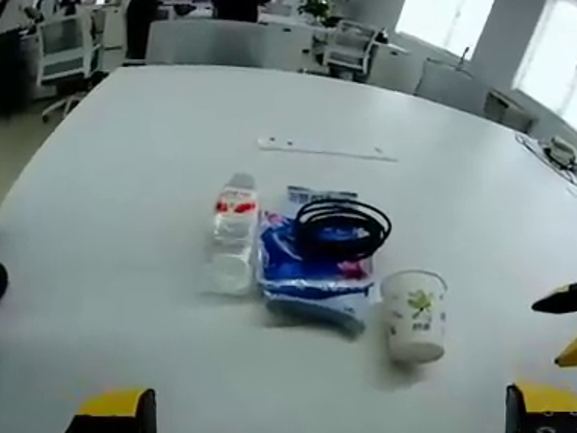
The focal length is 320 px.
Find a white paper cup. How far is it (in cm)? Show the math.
Location: (415, 295)
Opposite edges: (384, 316), (445, 316)
Apparent size = 445 - 384 = 61 px
Physical size ≈ 6.0 cm
Depth = focal length × physical size / apparent size = 320 × 6.0 / 61 = 31.5 cm
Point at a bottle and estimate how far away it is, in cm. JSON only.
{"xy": [228, 272], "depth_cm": 30.7}
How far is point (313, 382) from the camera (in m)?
0.27
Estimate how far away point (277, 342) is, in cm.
29.2
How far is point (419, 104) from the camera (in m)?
1.11
